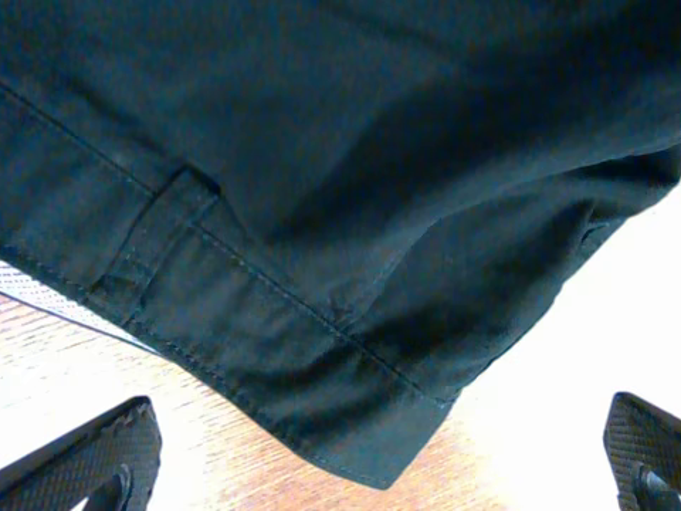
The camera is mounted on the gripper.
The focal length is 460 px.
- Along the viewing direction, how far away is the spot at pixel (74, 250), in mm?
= 141
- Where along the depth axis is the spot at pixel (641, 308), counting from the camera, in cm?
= 18.1
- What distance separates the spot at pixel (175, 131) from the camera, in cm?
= 14.1
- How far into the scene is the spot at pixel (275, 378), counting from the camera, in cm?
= 15.6
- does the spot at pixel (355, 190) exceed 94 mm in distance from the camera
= yep
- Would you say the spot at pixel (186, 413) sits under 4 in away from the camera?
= nope
